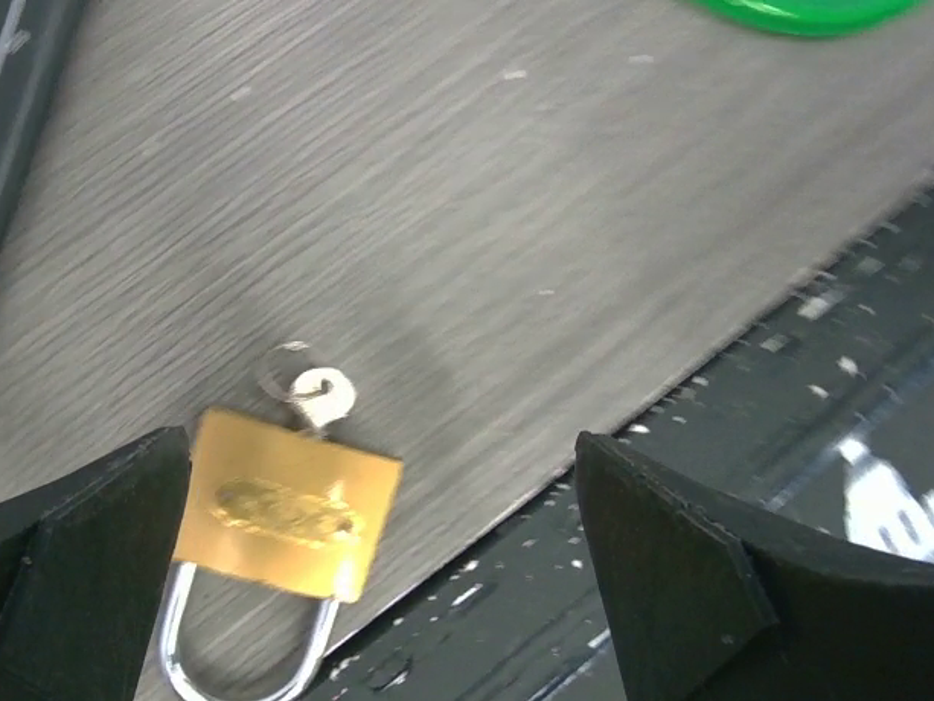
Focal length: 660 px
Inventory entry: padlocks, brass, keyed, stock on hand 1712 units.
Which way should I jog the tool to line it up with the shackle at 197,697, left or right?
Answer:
left
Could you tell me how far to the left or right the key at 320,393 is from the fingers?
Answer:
left 0.8 inches
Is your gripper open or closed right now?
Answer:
My gripper is open, with a wide gap between its two dark fingers.
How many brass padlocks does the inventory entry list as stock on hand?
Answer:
The entry lists 1712 units on hand.
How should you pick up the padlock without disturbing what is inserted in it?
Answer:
Grip the body's sides, clear of the key
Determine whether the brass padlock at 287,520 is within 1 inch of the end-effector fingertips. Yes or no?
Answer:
no
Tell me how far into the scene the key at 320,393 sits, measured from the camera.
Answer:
8.8 inches
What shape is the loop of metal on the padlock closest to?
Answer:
A U shape
